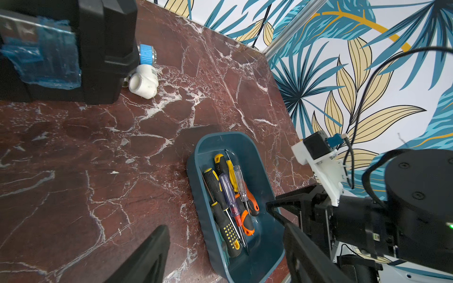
Q: Would the jaws have to travel up or down in the wrist-cam image to be aimed directly at the white pipe fitting at 143,81?
A: up
Q: Quick one: lateral offset from the jaws to the white pipe fitting at 143,81? (Unit: cm) Positive means right.
A: -14.3
Q: What is the remaining forward travel for the fingers to reach the white pipe fitting at 143,81? (Unit: cm)
A: 22.6
